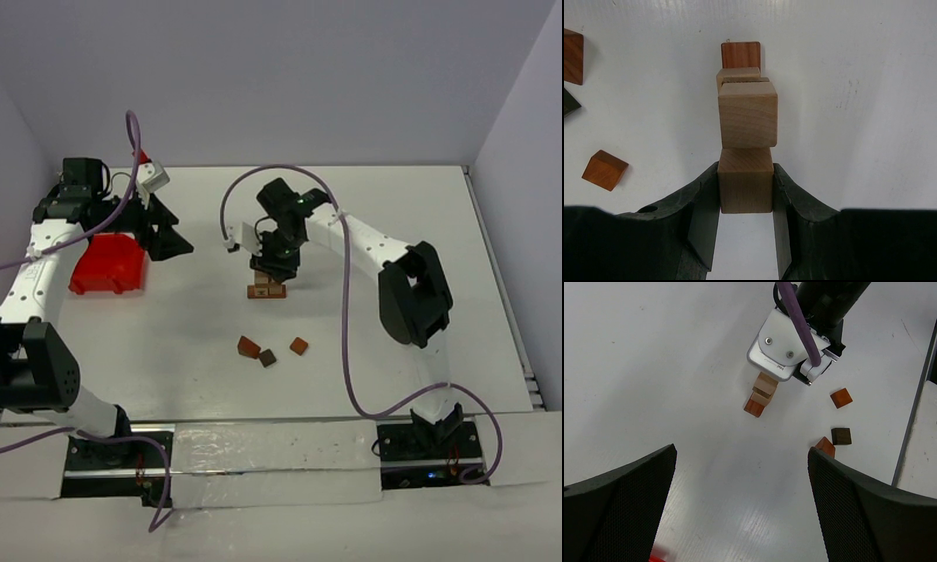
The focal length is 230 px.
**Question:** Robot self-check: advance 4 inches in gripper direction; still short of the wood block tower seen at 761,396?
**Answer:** yep

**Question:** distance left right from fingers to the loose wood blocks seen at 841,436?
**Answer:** 6.6 inches to the right

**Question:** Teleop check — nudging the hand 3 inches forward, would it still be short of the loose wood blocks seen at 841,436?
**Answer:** yep

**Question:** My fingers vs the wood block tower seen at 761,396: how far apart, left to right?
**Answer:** 0.9 inches to the right

